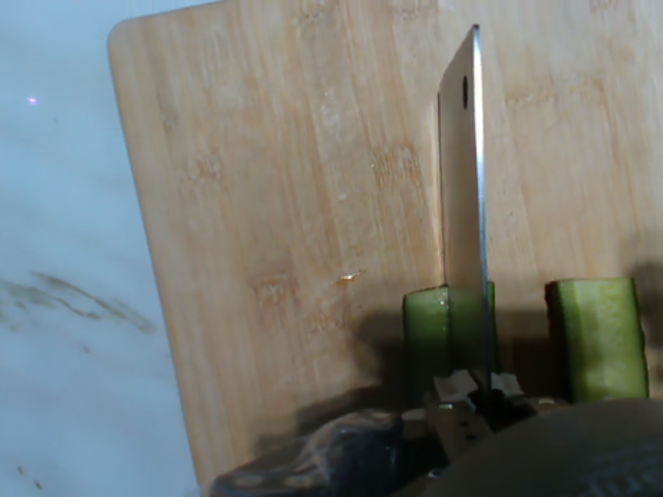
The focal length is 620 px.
> Quick one: depth of the segments located at column 594, row 336?
I'd say 23.6 centimeters.
> Checking: how far is the wooden board located at column 301, row 207 from my camera right now?
I'd say 26.1 centimeters.
> From this vantage point, how far off is pixel column 578, row 32?
25.3 centimeters from the camera.
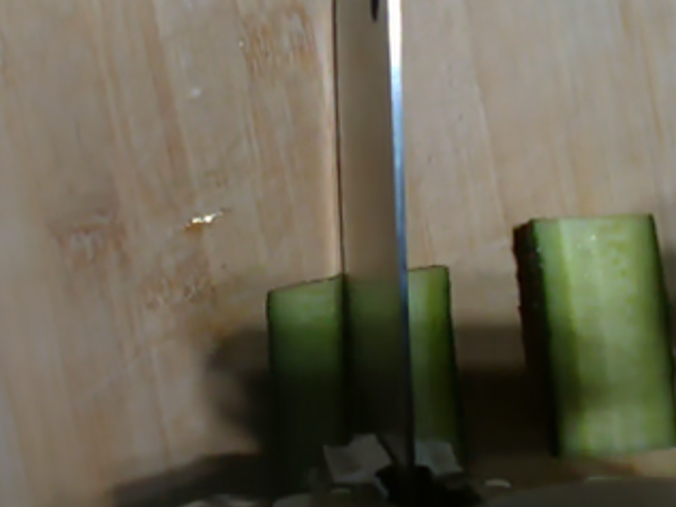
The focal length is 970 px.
> Quick one: depth of the board located at column 97, row 182?
I'd say 25.2 centimeters.
> Checking: how far is pixel column 108, row 377 from my camera right now?
I'd say 25.6 centimeters.
> From this vantage point, how far off is the knife located at column 373, row 182?
18.4 centimeters from the camera.
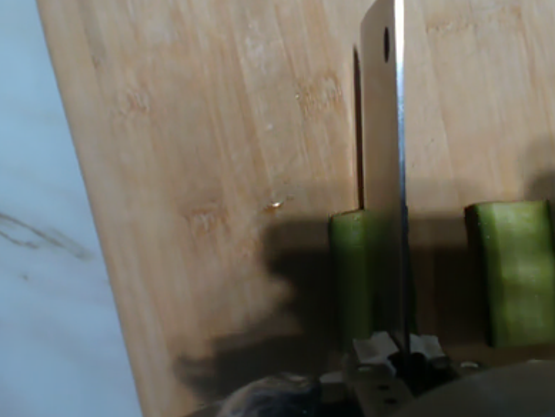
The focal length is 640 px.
> Quick one: depth of pixel column 540, row 252?
I'd say 26.3 centimeters.
> Checking: how far is pixel column 538, row 353 from my camera right now?
I'd say 28.9 centimeters.
> From this vantage point, how far off is pixel column 294, row 144?
27.9 centimeters from the camera.
